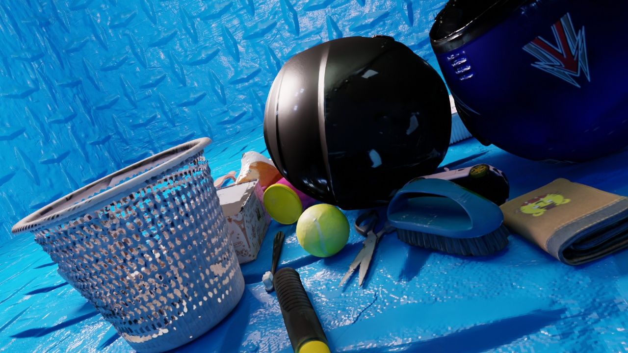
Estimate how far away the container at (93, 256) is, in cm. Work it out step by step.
Edges: (45, 251), (154, 251)
Real size parallel to the image plane ≈ 19.1 cm
Size in pixels = 154 − 45 = 109 px
Focal length ≈ 450 px
Distance from the camera = focal length × real size ÷ size in pixels = 450 × 19.1 ÷ 109 = 78.9 cm
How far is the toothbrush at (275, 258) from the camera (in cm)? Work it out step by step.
Edges: (279, 231), (266, 292)
Real size parallel to the image plane ≈ 8.5 cm
Size in pixels = √((279 − 266)² + (292 − 231)²) = 62 px
Distance from the camera = focal length × real size ÷ size in pixels = 450 × 8.5 ÷ 62 = 61.7 cm
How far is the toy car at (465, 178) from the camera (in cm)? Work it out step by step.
Edges: (418, 177), (505, 202)
Real size parallel to the image plane ≈ 10.4 cm
Size in pixels = √((505 − 418)² + (202 − 177)²) = 91 px
Distance from the camera = focal length × real size ÷ size in pixels = 450 × 10.4 ÷ 91 = 51.4 cm
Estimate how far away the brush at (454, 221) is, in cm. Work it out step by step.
Edges: (387, 209), (507, 234)
Real size parallel to the image plane ≈ 12.6 cm
Size in pixels = √((507 − 387)² + (234 − 209)²) = 123 px
Distance from the camera = focal length × real size ÷ size in pixels = 450 × 12.6 ÷ 123 = 46.1 cm
